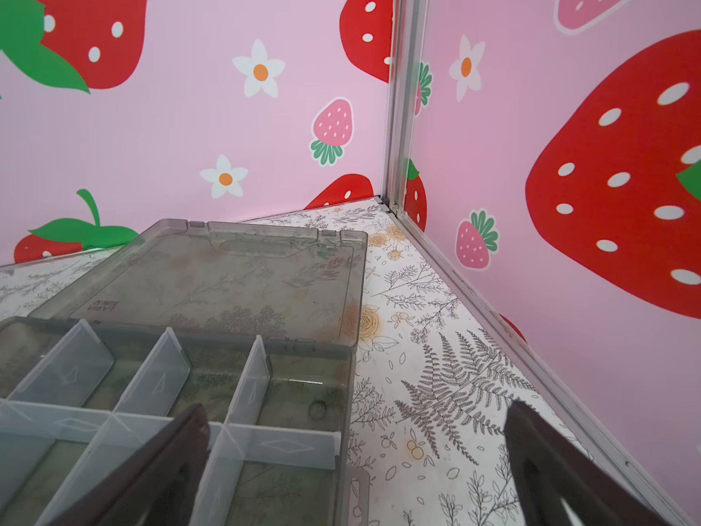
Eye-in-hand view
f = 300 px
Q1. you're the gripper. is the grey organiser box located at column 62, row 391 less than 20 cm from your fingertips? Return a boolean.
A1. False

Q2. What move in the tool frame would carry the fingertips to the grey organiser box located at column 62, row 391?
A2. Left: 22.8 cm, down: 10.7 cm, forward: 9.9 cm

